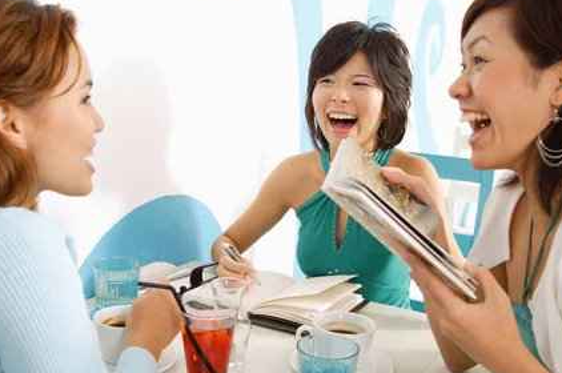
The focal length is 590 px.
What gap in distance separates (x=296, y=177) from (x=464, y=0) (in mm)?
2359

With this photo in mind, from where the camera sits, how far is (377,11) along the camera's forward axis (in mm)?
2494

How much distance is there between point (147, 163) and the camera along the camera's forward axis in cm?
142

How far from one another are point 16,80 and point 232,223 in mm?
1093

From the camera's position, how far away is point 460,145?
3171 mm

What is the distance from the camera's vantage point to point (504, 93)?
0.96 meters

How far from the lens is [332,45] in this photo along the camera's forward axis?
1521mm

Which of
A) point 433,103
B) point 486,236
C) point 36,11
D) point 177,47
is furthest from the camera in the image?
point 433,103

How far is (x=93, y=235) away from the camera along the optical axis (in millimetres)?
1300

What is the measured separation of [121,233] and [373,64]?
747 millimetres

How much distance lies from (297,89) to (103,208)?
915 millimetres

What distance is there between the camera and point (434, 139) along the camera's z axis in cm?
340

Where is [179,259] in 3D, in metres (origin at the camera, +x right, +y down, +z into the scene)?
(-0.27, 0.19, 1.58)

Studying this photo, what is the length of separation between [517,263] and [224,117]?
0.88m

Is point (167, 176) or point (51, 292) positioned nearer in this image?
point (51, 292)

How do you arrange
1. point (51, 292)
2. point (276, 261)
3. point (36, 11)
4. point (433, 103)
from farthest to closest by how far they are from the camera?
1. point (433, 103)
2. point (276, 261)
3. point (36, 11)
4. point (51, 292)

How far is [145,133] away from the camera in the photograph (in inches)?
55.2

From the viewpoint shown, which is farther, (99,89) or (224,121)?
(224,121)

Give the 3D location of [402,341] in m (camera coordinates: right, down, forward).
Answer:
(0.23, 0.29, 1.11)

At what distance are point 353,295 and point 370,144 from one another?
0.51m

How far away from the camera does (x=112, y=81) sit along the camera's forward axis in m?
1.29

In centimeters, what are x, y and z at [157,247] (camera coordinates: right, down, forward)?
(-31, 15, 150)
